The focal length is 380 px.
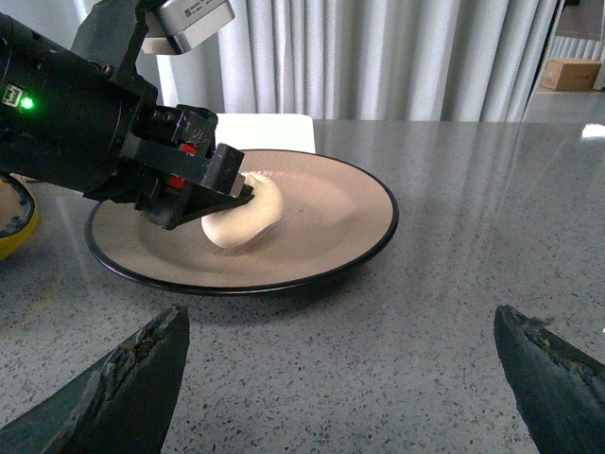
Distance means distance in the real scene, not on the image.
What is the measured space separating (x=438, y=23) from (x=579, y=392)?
26.46 inches

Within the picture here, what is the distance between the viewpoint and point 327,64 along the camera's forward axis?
642 millimetres

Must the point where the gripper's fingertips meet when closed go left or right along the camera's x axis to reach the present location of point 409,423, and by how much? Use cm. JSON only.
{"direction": "right", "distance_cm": 4.4}

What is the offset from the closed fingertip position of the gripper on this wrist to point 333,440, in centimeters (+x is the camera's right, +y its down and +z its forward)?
(0.6, 7.6, 7.5)

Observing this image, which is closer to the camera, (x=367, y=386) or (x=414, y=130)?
(x=367, y=386)

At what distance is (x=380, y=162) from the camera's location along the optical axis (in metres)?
0.500

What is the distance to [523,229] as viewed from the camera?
1.146ft

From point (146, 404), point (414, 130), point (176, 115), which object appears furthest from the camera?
point (414, 130)

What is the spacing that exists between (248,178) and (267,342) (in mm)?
112

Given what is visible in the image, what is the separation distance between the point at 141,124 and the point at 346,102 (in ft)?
1.803

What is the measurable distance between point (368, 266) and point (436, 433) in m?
0.137

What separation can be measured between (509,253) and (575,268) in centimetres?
4.8

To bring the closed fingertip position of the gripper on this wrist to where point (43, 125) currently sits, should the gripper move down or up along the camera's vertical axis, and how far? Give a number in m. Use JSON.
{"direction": "up", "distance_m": 0.069}

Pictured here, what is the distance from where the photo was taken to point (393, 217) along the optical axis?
10.27 inches

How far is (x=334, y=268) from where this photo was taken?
8.38 inches

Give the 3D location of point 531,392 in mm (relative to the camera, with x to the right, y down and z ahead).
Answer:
(52, 36, 85)

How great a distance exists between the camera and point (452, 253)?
1.024ft

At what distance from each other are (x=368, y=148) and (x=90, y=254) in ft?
1.282

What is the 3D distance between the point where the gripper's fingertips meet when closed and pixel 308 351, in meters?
0.130

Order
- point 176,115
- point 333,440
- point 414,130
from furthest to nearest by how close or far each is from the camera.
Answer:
point 414,130 → point 176,115 → point 333,440

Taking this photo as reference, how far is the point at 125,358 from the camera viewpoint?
75mm

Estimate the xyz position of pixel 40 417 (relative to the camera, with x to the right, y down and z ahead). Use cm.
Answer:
(-4.3, 3.1, 6.1)

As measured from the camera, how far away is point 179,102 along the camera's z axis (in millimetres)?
675

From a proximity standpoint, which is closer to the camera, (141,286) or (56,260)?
(141,286)

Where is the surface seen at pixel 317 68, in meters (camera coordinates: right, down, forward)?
(0.025, -0.280, 0.644)

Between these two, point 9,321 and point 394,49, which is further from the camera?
point 394,49

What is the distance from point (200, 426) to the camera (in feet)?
0.594
